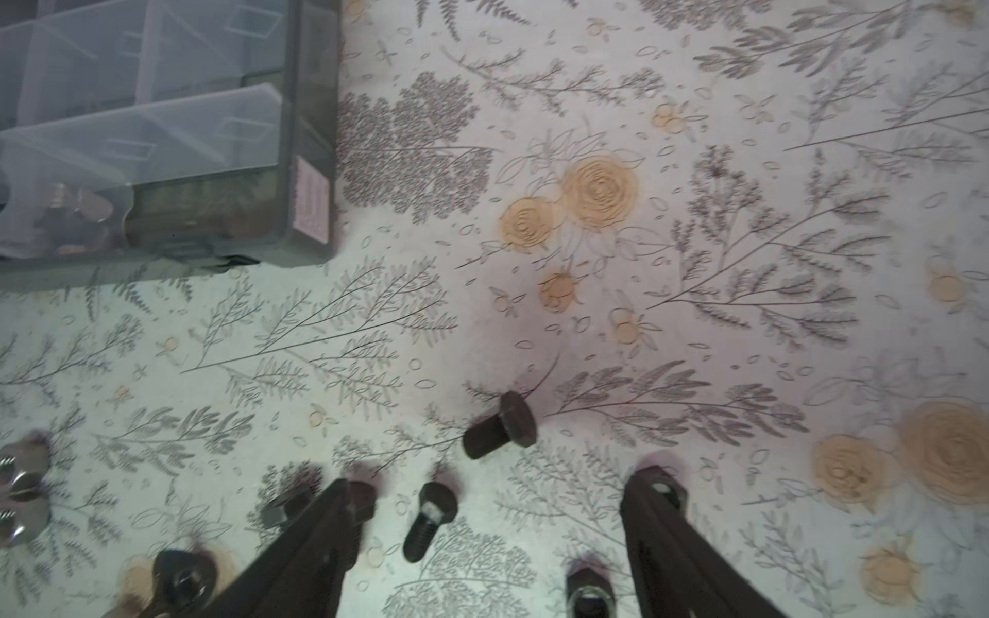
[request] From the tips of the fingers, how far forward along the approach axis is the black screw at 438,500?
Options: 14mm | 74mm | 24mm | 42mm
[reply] 42mm
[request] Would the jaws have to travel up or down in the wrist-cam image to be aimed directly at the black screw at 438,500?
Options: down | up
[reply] down
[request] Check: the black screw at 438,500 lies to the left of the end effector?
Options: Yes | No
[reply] Yes
